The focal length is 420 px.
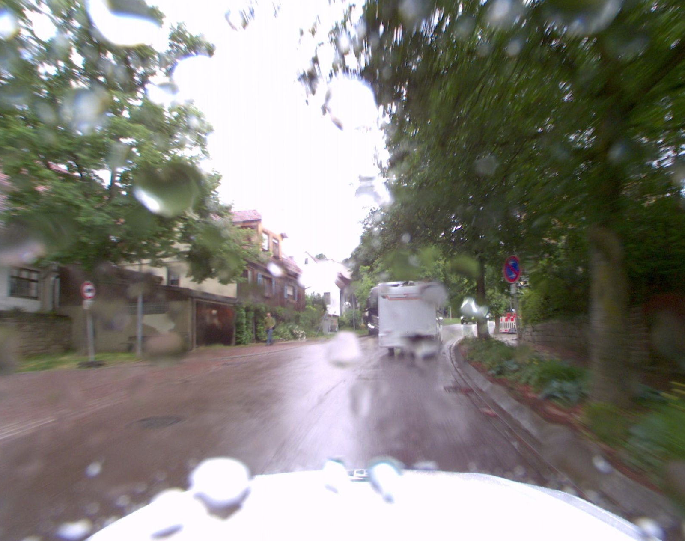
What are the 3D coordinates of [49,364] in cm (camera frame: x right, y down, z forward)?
(-1061, 340, 1524)

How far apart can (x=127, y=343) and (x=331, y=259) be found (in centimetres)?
4761

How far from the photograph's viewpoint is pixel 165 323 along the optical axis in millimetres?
19499

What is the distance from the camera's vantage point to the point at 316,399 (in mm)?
7370

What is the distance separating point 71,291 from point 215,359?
35.5 feet

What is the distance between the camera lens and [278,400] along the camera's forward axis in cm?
735

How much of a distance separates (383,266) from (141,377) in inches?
1340

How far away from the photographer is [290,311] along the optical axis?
3117cm

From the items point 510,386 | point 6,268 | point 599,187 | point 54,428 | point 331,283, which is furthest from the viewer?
point 331,283

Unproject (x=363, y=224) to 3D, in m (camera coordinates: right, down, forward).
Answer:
(1.01, -2.04, 19.31)

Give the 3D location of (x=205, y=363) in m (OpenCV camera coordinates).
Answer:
(-4.71, 3.19, 14.34)

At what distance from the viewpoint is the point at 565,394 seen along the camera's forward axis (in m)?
5.64

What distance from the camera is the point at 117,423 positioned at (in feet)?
19.7

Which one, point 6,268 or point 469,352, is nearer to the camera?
point 469,352

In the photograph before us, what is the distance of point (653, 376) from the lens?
805 cm

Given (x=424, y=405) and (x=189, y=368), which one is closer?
(x=189, y=368)

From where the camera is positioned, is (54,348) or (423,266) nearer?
(54,348)

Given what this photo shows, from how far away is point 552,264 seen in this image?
11351mm

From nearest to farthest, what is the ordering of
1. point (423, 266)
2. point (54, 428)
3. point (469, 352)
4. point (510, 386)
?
point (54, 428), point (510, 386), point (469, 352), point (423, 266)

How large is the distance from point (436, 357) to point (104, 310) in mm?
16329

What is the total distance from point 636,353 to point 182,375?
11.7 metres

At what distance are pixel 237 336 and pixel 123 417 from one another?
17568mm

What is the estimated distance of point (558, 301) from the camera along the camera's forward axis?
8958mm
